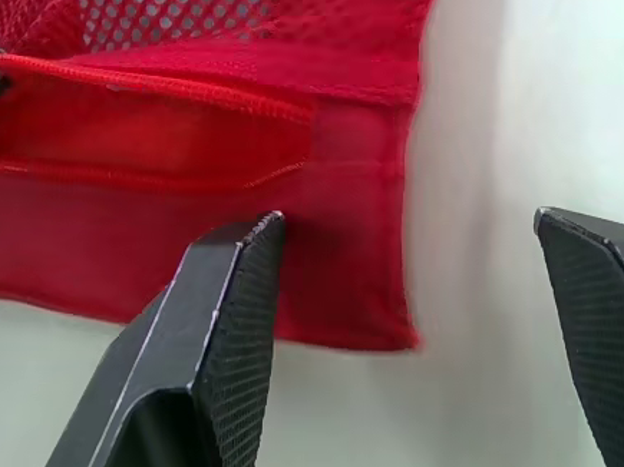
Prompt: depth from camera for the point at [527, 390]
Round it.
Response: 10cm

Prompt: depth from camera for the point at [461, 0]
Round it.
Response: 13cm

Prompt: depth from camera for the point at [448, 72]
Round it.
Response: 12cm

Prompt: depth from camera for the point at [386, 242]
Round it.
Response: 11cm

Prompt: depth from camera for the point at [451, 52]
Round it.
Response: 13cm

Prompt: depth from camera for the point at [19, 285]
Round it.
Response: 15cm

